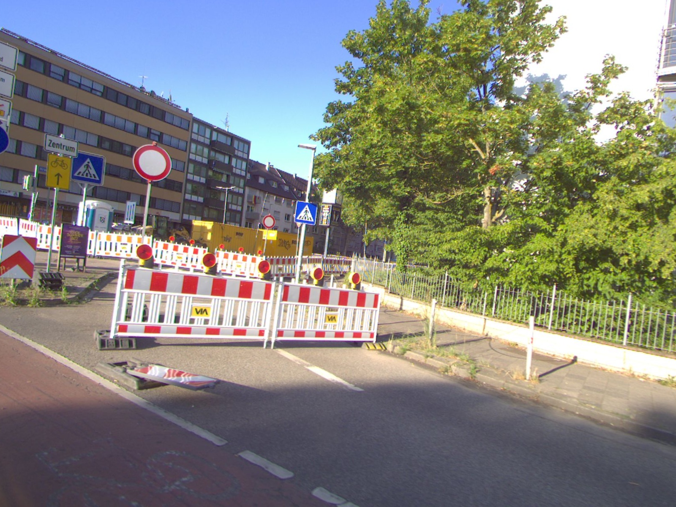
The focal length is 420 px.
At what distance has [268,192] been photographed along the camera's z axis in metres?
75.4

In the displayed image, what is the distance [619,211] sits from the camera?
826 centimetres

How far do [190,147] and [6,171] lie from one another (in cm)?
2246

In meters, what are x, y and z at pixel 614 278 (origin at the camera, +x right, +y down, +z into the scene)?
(5.77, 0.49, 8.36)

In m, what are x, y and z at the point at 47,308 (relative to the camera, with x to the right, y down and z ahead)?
(-5.02, 0.92, 7.51)

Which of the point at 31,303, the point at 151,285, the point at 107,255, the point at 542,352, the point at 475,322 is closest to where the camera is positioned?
the point at 151,285

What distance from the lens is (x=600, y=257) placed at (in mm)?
9656

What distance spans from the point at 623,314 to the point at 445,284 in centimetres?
462

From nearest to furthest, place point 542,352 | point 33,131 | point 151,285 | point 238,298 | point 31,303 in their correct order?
point 151,285 < point 238,298 < point 31,303 < point 542,352 < point 33,131

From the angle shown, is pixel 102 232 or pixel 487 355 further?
pixel 102 232

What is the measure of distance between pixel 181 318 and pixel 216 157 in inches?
2432

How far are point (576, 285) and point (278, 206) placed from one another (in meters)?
72.4

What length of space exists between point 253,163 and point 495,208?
2729 inches

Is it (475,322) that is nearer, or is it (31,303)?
(31,303)

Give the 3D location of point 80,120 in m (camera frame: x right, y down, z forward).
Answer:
(-28.83, -14.28, 48.96)

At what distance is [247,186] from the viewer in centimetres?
7095

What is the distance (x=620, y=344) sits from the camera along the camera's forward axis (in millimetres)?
7873

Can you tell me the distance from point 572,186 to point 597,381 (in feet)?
13.6

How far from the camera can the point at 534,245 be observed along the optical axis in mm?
9034

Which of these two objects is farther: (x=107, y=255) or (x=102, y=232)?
(x=102, y=232)

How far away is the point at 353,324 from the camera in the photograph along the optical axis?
9.47 m

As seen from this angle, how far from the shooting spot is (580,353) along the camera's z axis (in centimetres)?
786

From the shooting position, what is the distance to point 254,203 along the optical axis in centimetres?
7284
